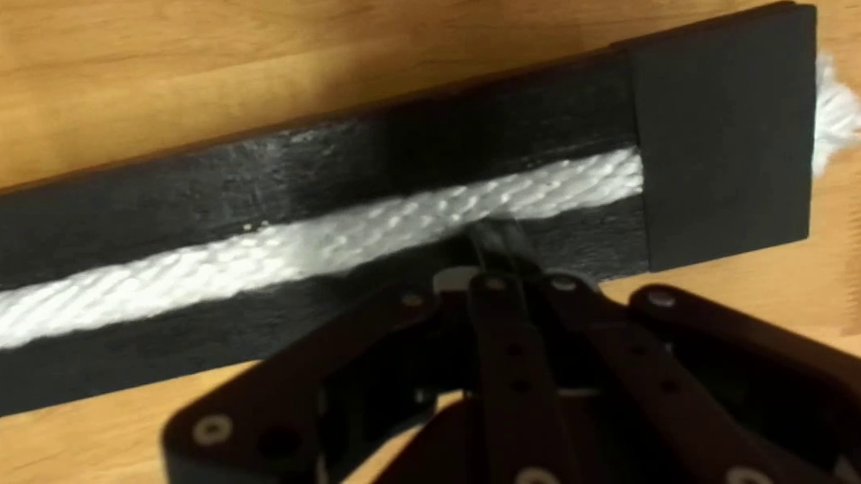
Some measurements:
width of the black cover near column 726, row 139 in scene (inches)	2.0
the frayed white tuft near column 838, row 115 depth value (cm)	17.0
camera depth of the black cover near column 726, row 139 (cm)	16.6
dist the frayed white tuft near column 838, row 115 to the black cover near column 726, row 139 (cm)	3.6
